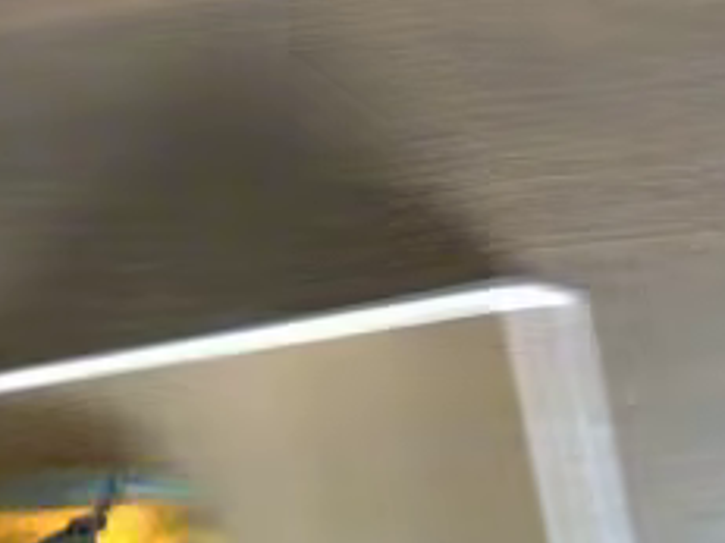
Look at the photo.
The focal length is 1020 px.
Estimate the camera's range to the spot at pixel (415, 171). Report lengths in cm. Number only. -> 31.1
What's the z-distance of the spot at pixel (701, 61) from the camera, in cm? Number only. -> 29.8
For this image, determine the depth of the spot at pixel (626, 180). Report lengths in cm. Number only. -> 30.1
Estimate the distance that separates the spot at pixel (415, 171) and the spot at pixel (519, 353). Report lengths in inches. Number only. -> 2.5
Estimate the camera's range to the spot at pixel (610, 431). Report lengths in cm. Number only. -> 30.0
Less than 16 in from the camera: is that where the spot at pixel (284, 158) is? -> yep
